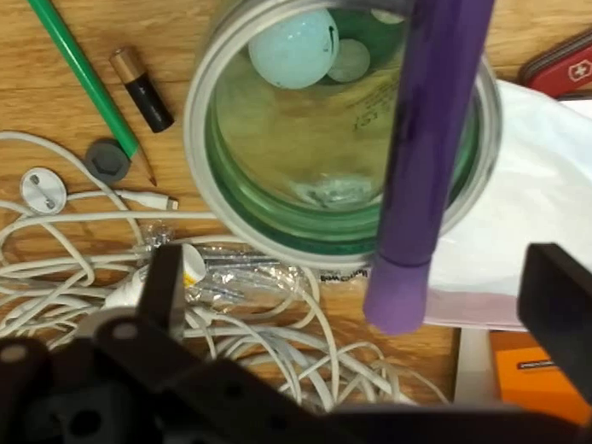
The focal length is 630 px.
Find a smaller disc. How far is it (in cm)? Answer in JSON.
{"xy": [351, 61], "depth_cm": 31.6}
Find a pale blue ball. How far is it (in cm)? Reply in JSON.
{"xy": [293, 48], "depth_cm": 28.4}
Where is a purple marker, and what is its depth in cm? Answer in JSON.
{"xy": [434, 77], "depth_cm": 13.9}
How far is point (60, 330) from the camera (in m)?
0.432
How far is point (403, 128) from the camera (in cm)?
15.0
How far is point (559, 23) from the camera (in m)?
0.304
